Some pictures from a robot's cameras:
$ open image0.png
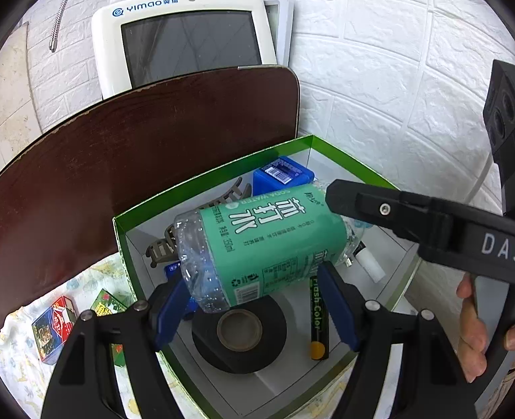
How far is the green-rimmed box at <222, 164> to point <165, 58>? Around 13 cm
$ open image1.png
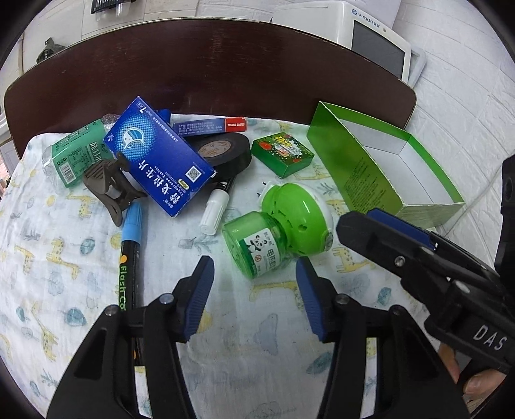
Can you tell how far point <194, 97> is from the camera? Around 22 cm
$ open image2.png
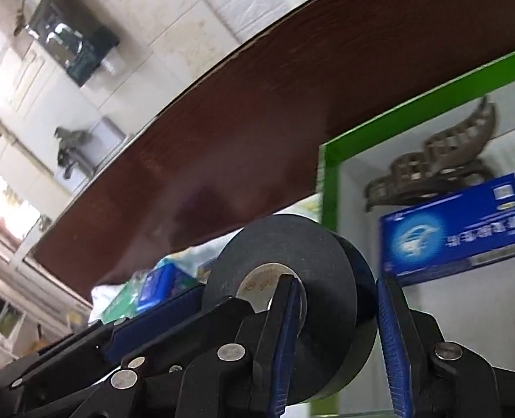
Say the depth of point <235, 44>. Around 75 cm
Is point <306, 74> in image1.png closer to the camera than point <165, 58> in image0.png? Nope
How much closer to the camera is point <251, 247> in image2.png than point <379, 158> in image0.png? 6 cm
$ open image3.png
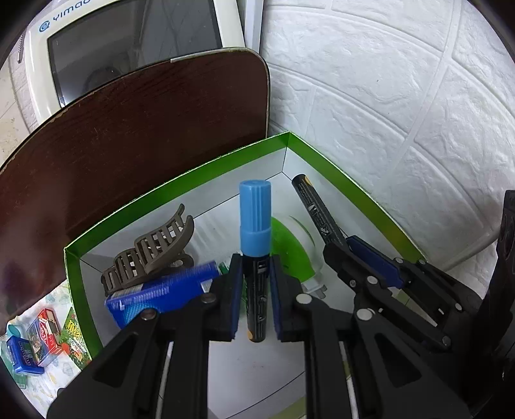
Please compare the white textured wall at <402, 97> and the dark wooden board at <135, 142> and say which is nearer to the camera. The white textured wall
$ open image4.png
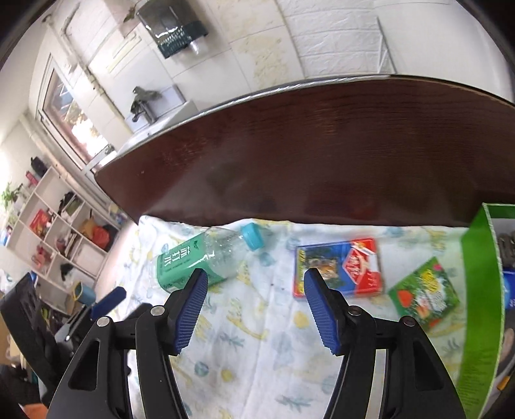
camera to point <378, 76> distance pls Around 7 cm
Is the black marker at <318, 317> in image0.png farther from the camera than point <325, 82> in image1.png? Nope
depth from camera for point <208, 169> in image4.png Around 18 cm
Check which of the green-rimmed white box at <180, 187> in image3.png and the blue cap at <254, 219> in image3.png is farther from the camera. The green-rimmed white box
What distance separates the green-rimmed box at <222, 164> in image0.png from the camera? Around 22 cm
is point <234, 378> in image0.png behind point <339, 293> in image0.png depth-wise Yep
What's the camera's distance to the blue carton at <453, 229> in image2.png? Around 20 cm
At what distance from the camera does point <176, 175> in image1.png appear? Around 15 cm
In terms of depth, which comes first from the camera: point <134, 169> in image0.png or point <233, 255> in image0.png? Point <233, 255> in image0.png
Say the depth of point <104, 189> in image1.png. Around 10 cm
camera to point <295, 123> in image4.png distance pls Around 12 cm
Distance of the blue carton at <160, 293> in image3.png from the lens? Around 14 cm
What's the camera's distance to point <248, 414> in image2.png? Around 7 cm
